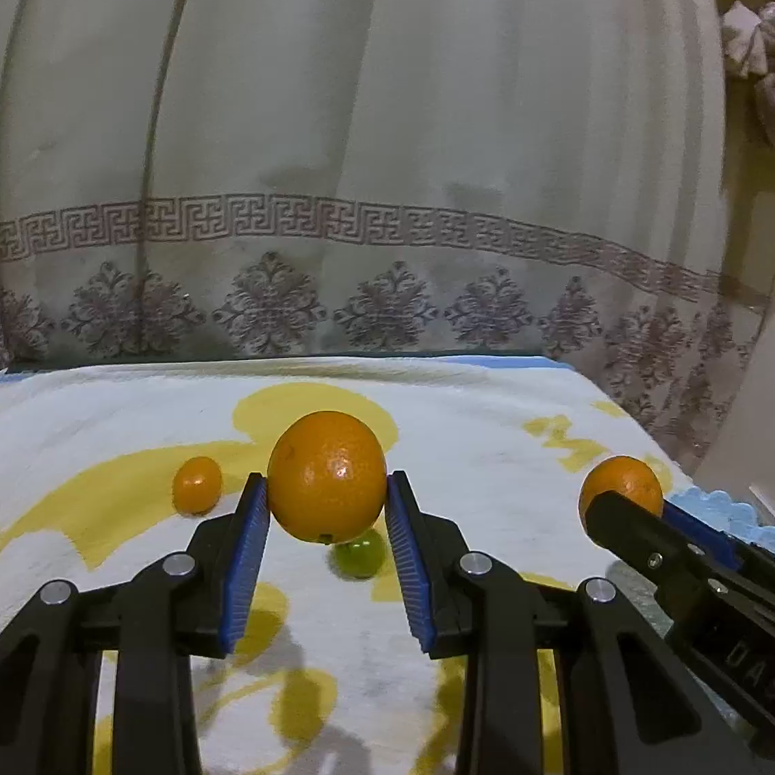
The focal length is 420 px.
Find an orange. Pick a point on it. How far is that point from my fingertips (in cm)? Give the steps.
Where the fingertips would meet: pixel (326, 485), depth ≈ 13.1 cm
Orange: pixel (326, 476), depth ≈ 10.8 cm
Forward = object depth - fingertip depth = 10.8 - 13.1 = -2.3 cm
Right of the fingertips ≈ 0.0 cm
Down from the fingertips ≈ -0.8 cm
Straight-line distance = √(forward² + right² + down²) = √((-2.3)² + 0.0² + (-0.8)²) = 2.4 cm
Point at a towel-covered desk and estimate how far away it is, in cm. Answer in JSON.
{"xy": [58, 446], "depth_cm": 31.5}
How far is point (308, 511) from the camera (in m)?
0.105
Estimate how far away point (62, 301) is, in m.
0.444
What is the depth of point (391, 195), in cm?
45.9
